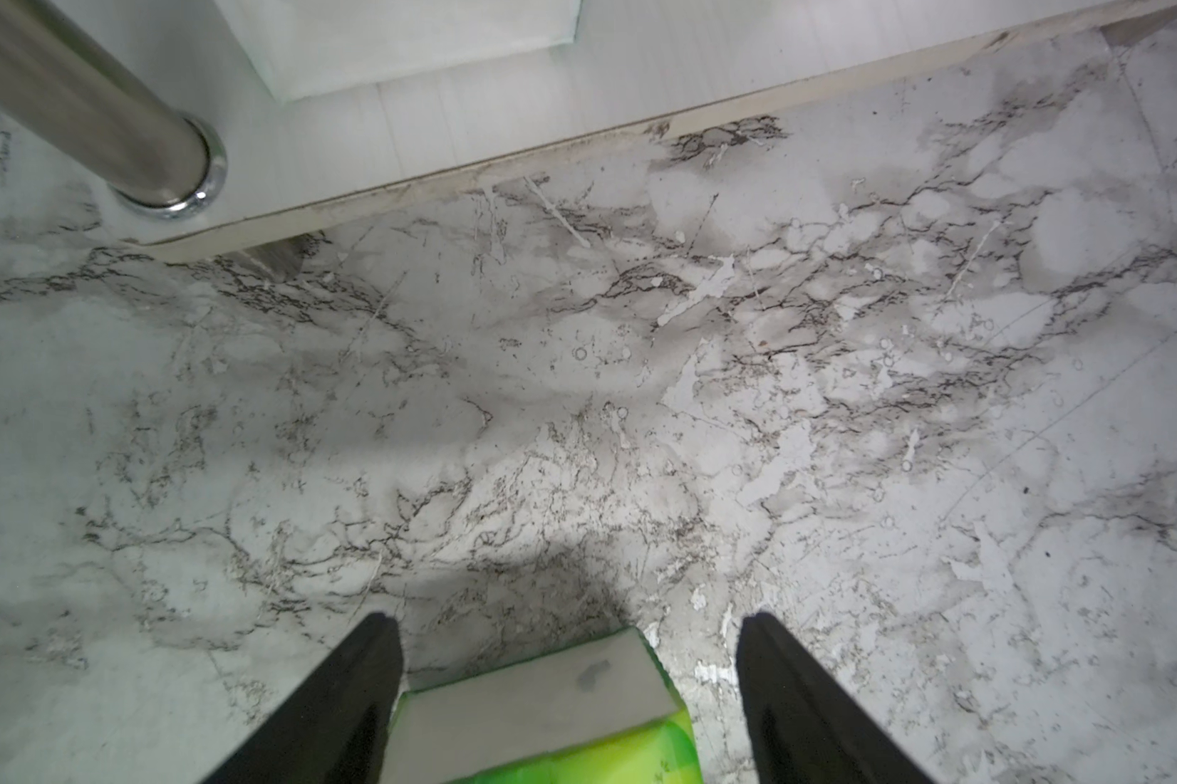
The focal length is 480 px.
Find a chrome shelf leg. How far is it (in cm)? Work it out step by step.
Position in the image: (47, 71)
Endpoints: (4, 111), (70, 20)
Size in pixels = sqrt((70 - 4)**2 + (111 - 20)**2) = 112 px
Physical size ~ 2.0 cm
Distance from the camera = focal length * physical size / size in pixels = 480 * 2.0 / 112 = 8.6 cm
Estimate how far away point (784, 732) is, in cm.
7.6
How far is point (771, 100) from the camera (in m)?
0.168
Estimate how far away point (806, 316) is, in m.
0.223
